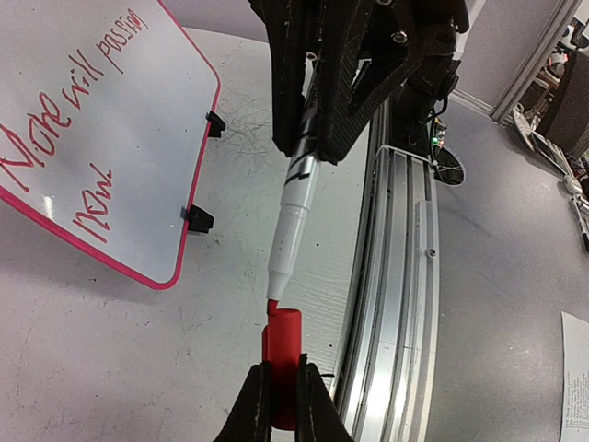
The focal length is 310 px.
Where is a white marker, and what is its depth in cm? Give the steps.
Pixel: (297, 192)
Endpoints: (274, 300), (312, 128)
Size in the image = √((312 − 274)² + (300 − 128)²) = 176 px
Actual size ≈ 5.6 cm
Depth = focal length × actual size ÷ size in the image = 310 × 5.6 ÷ 176 = 9.9 cm
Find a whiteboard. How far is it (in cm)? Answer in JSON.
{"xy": [109, 89], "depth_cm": 24.0}
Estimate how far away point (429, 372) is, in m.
0.27
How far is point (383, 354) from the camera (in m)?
0.28
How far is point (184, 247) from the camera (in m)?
0.29
